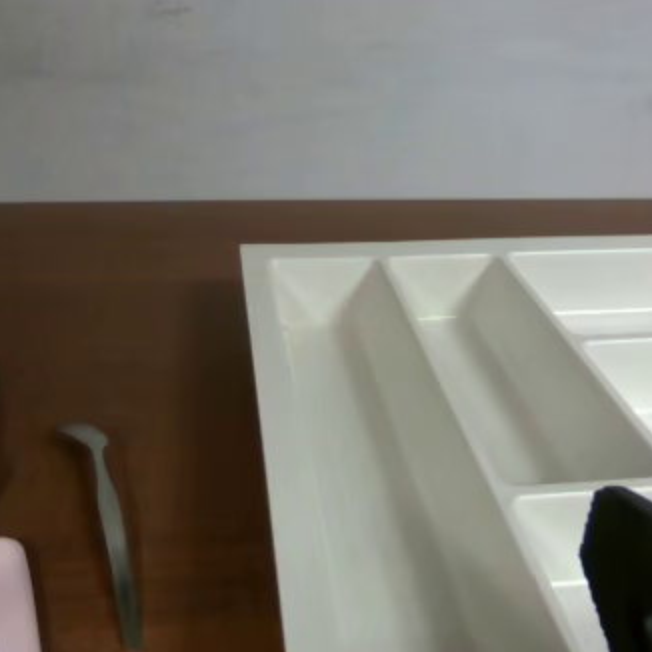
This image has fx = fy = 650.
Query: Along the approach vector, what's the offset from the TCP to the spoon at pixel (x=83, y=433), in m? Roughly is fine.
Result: 0.21 m ahead.
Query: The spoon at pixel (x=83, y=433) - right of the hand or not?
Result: no
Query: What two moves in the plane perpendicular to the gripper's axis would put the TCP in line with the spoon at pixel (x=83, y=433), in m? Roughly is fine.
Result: The gripper should go 0.11 m to the left and 0.15 m down.
